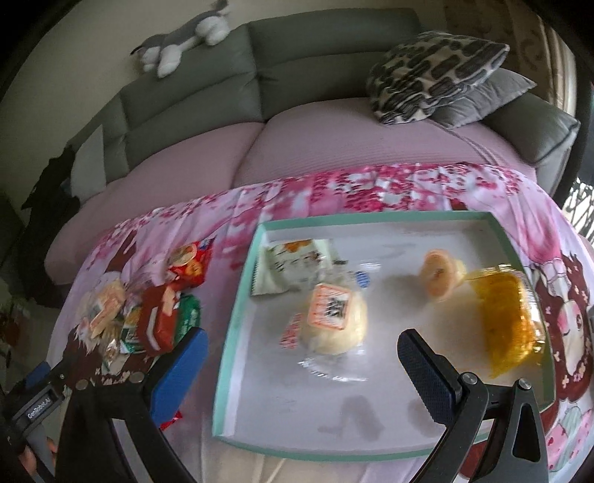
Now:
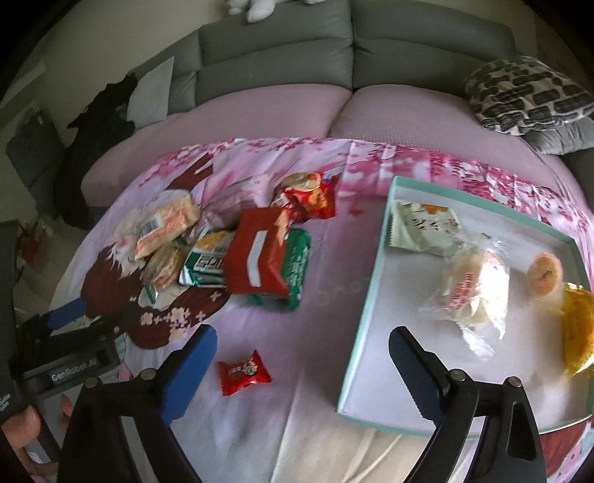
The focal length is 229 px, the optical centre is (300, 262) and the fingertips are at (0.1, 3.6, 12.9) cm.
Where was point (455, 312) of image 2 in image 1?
[293, 350]
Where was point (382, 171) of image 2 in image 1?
[262, 216]
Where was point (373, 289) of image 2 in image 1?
[235, 338]
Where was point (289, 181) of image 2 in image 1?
[173, 257]
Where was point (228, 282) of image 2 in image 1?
[146, 348]
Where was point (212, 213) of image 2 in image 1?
[132, 293]
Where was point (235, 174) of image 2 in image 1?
[150, 250]
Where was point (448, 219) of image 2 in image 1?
[310, 251]
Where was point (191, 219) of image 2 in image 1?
[121, 300]
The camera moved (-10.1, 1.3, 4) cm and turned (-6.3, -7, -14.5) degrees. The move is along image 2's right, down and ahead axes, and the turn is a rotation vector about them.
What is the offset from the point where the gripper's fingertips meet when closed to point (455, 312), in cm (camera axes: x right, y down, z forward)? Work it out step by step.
In image 1: (293, 350)
Lens distortion: too large to triangulate
Estimated depth ≈ 12.1 cm
Right of the camera ≈ 10.0 cm
Down from the camera ≈ 3.3 cm
From the fingertips = (right, down, depth) − fingertips = (10.0, 3.3, 12.1) − (0.1, 3.6, 12.9) = (9.9, -0.3, -0.8) cm
Is that point where the fingertips would close? no
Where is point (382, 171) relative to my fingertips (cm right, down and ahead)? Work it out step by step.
In image 1: (262, 216)
Lens distortion: too large to triangulate
Estimated depth ≈ 27.2 cm
Right of the camera ≈ 10.8 cm
Down from the camera ≈ -11.9 cm
From the fingertips = (right, down, depth) − fingertips = (10.8, -11.9, 27.2) − (0.1, 3.6, 12.9) = (10.7, -15.5, 14.3) cm
Is that point where the fingertips would close? no
